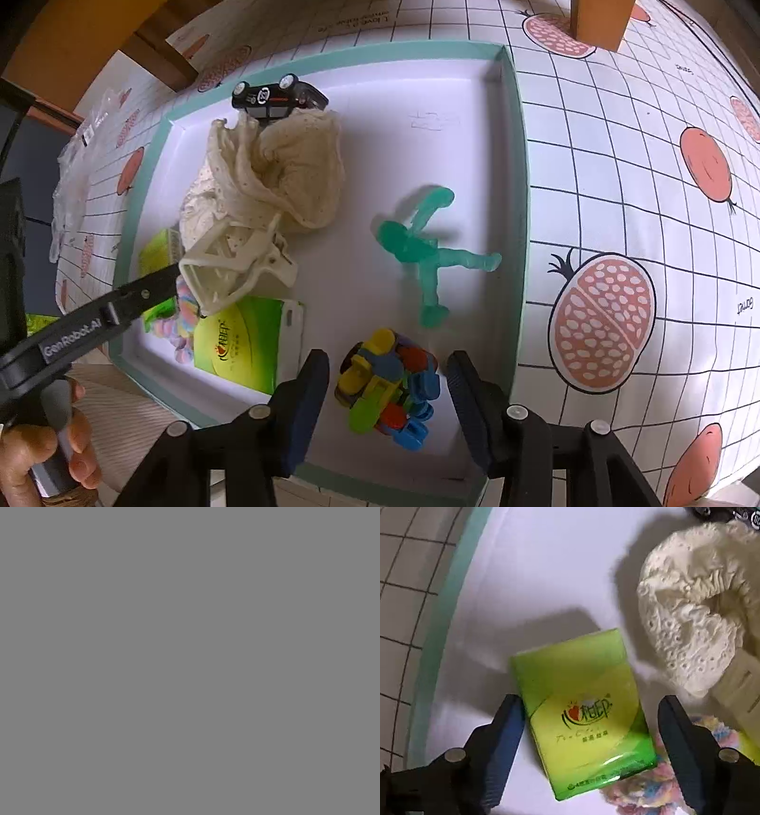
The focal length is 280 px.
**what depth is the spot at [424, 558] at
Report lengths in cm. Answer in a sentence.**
I'd say 13.5 cm.

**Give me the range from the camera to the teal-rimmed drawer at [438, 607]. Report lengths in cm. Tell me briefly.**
Looks like 10.5 cm.

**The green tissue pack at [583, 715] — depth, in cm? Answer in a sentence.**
I'd say 11.1 cm.

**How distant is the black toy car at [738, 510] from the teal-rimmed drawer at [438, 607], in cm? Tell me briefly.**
Roughly 16.4 cm in a straight line.

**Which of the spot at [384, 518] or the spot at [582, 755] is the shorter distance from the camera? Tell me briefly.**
Going with the spot at [582, 755].

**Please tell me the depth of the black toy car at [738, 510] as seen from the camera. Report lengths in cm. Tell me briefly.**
12.4 cm or so.

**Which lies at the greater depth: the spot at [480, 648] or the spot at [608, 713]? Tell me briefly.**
The spot at [480, 648], I'd say.

